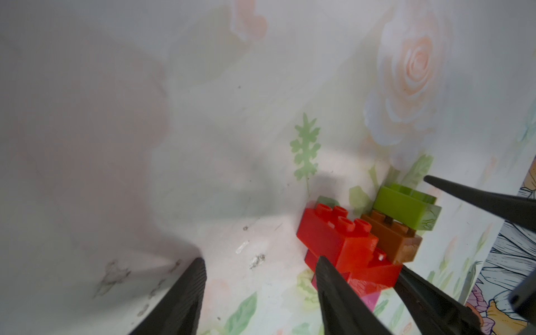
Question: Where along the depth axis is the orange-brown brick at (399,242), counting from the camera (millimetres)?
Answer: 129 mm

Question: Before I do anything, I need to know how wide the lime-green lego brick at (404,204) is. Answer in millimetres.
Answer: 28 mm

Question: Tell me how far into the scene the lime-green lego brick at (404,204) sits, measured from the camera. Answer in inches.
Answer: 5.5 in

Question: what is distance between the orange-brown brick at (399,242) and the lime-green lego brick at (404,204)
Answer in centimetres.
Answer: 2.8 cm

